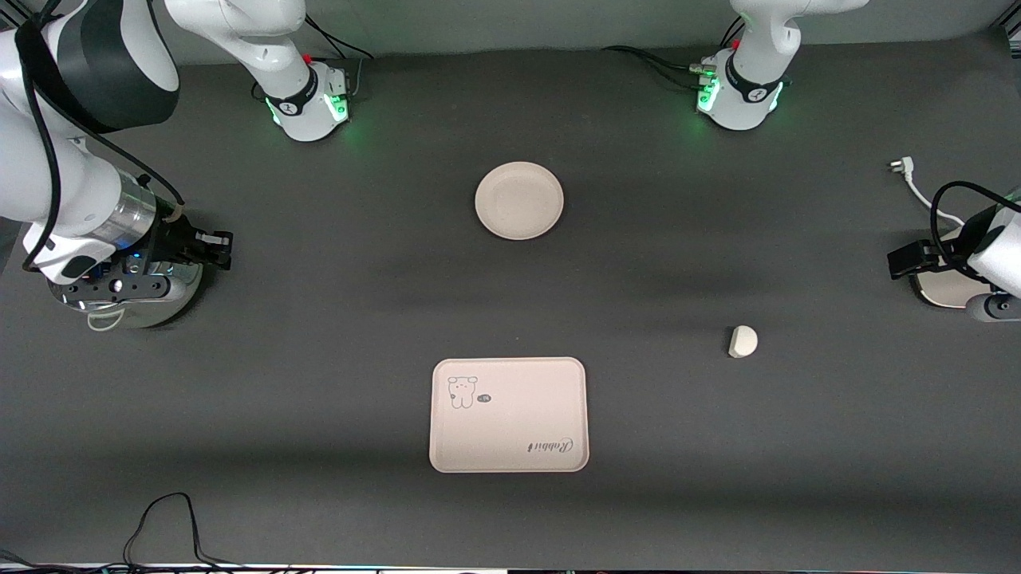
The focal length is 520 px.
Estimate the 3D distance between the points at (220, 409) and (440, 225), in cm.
58.9
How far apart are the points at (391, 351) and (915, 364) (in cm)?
103.9
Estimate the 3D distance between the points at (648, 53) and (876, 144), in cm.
56.8
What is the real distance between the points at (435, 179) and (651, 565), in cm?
90.6
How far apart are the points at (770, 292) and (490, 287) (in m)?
0.584
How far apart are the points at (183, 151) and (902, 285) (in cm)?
165.5
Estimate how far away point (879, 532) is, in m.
0.916
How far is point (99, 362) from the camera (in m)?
1.097
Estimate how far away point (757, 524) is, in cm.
93.4
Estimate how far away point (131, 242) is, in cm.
55.1
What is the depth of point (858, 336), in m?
1.039
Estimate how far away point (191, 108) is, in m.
1.324
